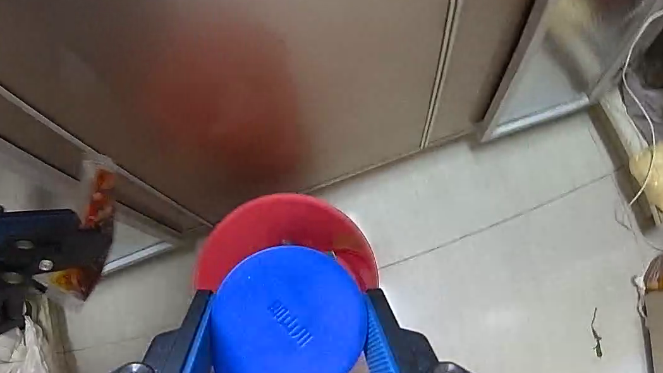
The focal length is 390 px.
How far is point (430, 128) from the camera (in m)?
0.531
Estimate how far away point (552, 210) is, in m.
0.579
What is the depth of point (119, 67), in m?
0.261
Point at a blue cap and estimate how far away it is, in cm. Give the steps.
Location: (289, 318)
Endpoints: (210, 322), (366, 322)
Span in pixels = 366 - 210 = 156 px
Physical span ≈ 4.0 cm
Depth = focal length × physical span / span in pixels = 390 × 4.0 / 156 = 10.0 cm
